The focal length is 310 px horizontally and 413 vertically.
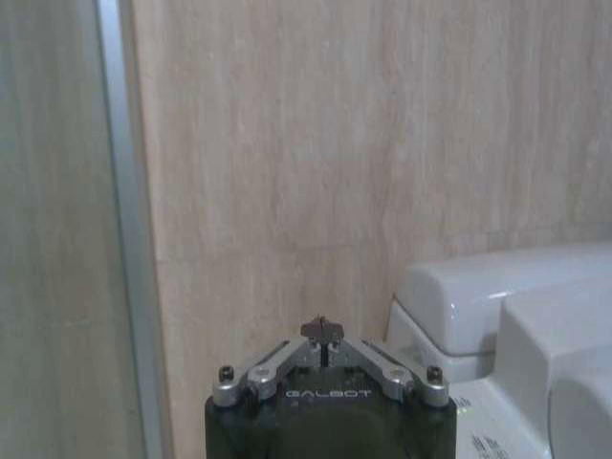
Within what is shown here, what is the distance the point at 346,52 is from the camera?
47.5 centimetres

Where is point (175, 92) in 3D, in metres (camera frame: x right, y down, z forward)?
(-0.201, -0.159, 0.460)

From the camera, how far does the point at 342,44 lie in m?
0.473

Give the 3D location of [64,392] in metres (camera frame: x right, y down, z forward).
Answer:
(-0.345, 0.166, 0.432)

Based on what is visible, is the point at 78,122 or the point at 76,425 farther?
the point at 76,425

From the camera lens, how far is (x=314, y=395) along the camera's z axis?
0.425 feet

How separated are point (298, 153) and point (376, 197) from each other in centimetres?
13.9

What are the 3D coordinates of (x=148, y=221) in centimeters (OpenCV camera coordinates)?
(-24.2, -1.5, 46.3)

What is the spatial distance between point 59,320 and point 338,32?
19.75 inches

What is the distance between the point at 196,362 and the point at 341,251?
267 millimetres

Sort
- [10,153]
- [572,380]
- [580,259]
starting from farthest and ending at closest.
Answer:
1. [580,259]
2. [10,153]
3. [572,380]

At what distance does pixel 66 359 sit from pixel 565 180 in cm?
86.7

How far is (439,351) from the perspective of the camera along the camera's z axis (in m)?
0.378

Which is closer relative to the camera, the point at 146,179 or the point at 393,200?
the point at 146,179

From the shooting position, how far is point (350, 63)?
0.478 m

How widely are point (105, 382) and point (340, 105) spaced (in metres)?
0.460

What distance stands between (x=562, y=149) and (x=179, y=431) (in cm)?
77.6

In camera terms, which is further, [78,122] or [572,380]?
[78,122]

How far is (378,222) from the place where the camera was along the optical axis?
20.41 inches

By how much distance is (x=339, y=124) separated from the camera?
0.487 metres

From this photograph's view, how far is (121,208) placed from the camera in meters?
0.430

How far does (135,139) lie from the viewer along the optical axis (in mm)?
441

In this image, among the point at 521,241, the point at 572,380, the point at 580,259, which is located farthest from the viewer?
the point at 521,241
